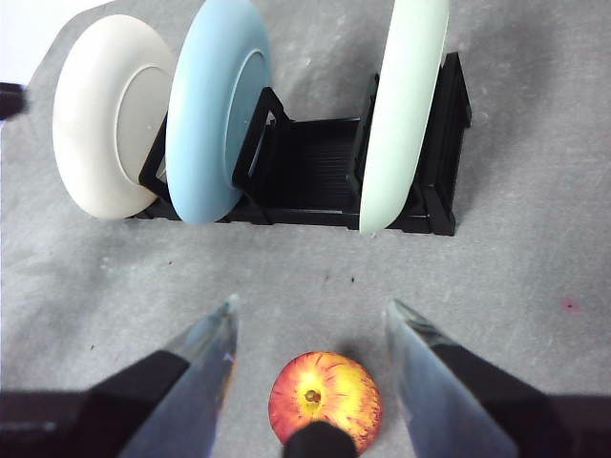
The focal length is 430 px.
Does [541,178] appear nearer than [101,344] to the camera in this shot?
Yes

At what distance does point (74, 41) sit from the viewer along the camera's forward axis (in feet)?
2.773

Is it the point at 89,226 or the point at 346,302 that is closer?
the point at 346,302

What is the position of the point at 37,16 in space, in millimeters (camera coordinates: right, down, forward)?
(-575, -441, 895)

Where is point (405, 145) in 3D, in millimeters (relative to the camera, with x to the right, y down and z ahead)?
(50, -45, 235)

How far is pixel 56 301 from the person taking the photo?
525mm

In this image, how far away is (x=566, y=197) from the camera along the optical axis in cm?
32.3

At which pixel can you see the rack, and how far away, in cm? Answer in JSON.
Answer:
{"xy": [315, 162], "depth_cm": 43.9}

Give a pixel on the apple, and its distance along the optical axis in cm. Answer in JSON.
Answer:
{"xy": [325, 395], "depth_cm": 27.7}

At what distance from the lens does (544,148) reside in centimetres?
34.6

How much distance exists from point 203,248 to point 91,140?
0.499 feet

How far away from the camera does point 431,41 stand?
8.74 inches

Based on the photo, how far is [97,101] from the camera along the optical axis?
362 mm

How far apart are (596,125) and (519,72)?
85 mm

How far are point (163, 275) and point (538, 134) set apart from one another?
38.6cm

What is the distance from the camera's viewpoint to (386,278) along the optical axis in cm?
35.7

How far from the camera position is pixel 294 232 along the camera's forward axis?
0.418 meters

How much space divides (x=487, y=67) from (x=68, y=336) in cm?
52.3

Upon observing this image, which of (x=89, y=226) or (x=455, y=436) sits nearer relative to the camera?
(x=455, y=436)
